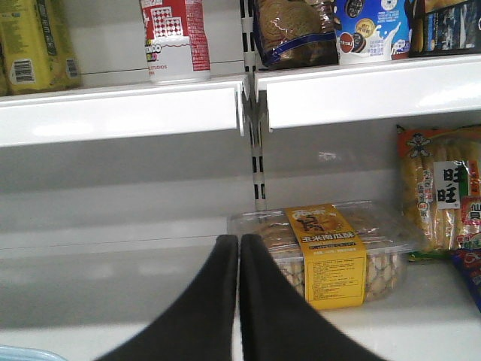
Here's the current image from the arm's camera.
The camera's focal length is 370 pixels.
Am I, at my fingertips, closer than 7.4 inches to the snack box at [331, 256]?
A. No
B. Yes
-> A
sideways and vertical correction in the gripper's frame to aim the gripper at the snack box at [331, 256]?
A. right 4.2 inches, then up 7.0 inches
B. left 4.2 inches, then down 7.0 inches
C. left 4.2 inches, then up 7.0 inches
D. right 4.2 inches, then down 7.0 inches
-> D
